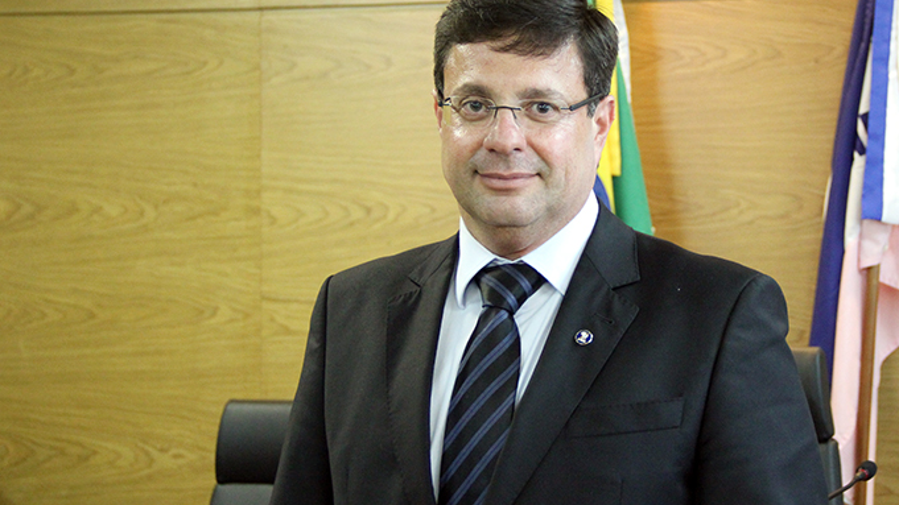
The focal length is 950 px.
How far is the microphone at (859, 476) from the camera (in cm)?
202.3
